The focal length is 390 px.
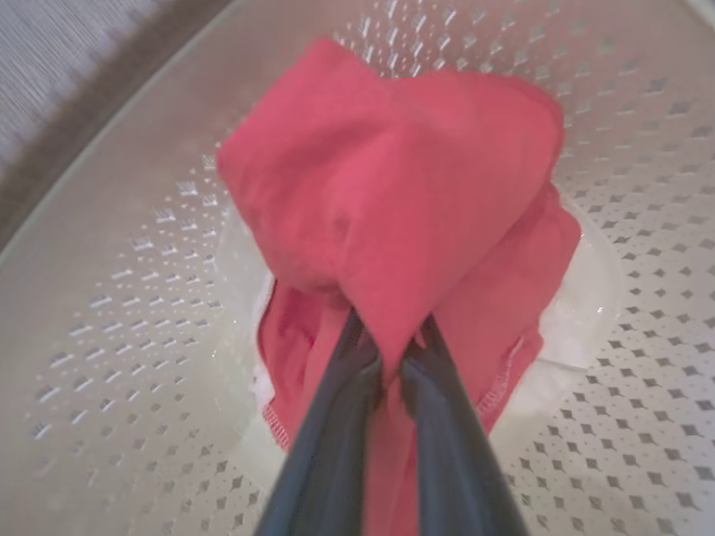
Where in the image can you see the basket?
[694, 311]

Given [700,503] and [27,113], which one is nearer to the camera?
[700,503]

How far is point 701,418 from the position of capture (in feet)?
0.487

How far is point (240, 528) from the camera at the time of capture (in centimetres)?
22.5

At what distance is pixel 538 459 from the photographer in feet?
0.703

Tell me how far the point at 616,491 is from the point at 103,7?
0.423 meters

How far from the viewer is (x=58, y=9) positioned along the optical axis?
0.915ft

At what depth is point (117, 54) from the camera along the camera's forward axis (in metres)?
0.275

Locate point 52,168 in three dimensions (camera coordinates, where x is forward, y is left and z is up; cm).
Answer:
(27.5, 20.2, 6.7)

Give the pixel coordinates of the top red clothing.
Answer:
[406, 174]

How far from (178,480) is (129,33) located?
0.285 meters

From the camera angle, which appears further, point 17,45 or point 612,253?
point 17,45

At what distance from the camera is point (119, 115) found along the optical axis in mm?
273

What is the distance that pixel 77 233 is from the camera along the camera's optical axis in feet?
0.893

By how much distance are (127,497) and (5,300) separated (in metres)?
0.172

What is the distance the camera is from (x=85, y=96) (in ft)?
0.903

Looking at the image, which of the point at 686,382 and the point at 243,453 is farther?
the point at 243,453

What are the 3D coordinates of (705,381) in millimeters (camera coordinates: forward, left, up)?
(153, -151, -50)
